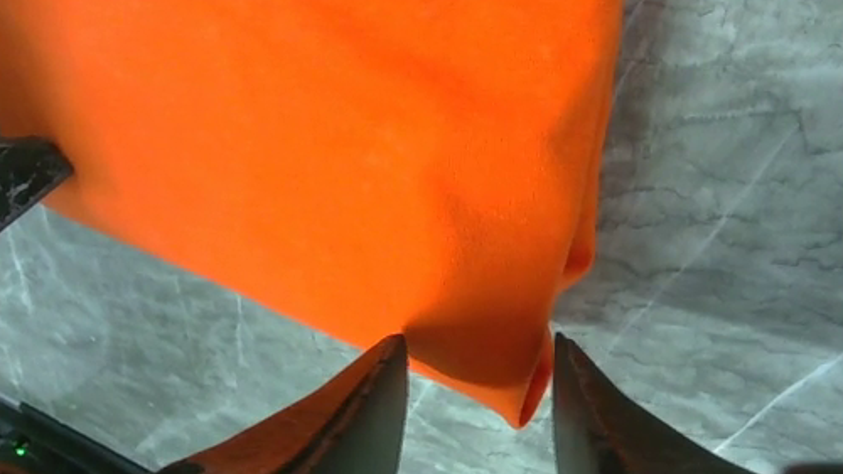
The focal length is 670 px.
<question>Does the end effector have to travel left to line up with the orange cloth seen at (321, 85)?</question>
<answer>yes</answer>
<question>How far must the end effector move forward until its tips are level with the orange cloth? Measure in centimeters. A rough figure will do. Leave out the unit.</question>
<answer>4</answer>
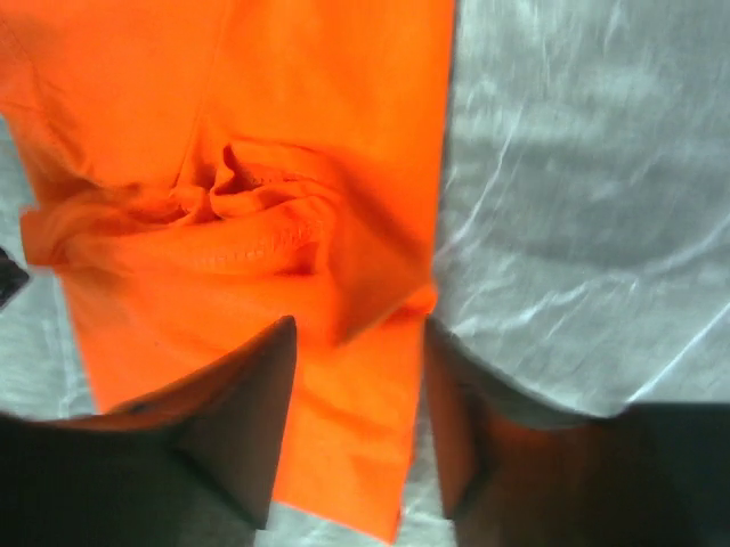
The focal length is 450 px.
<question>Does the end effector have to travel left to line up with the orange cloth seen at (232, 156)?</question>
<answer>yes</answer>
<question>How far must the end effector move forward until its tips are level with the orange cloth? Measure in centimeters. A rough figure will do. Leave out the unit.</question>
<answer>6</answer>
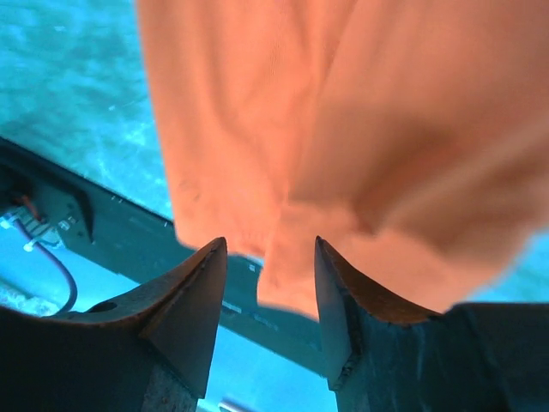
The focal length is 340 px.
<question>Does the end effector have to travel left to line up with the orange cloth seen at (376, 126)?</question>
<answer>no</answer>
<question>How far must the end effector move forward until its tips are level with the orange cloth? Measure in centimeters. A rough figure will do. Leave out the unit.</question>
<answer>3</answer>
